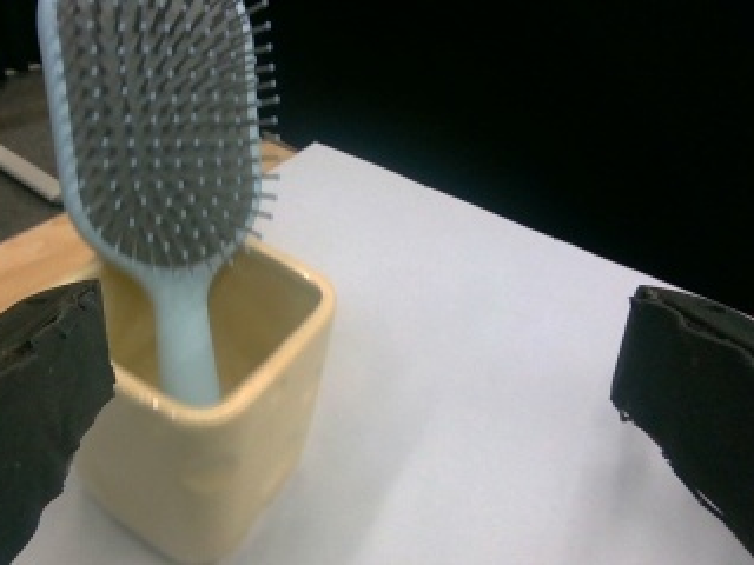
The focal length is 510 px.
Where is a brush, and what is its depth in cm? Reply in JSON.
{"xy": [159, 83], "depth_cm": 16.8}
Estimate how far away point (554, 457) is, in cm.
28.2
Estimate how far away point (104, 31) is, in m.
0.16
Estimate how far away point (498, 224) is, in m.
0.46
